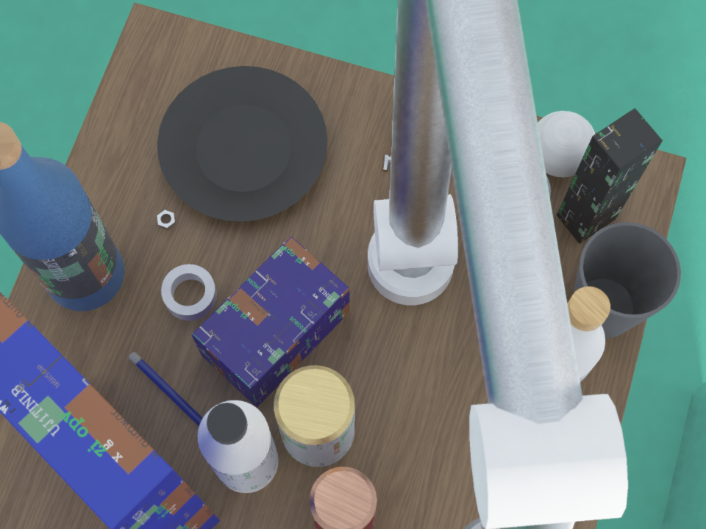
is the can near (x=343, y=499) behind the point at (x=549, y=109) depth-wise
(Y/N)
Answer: N
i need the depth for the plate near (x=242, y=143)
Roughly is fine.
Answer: approximately 1168 mm
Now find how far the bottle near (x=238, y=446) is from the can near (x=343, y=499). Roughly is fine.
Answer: approximately 92 mm
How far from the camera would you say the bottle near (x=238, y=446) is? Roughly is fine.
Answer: approximately 919 mm
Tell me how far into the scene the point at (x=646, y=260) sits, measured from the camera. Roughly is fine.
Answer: approximately 1060 mm
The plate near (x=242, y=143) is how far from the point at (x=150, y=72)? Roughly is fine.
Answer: approximately 125 mm
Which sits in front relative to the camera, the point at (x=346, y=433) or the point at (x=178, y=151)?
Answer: the point at (x=346, y=433)
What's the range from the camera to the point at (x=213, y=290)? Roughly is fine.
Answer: approximately 1104 mm
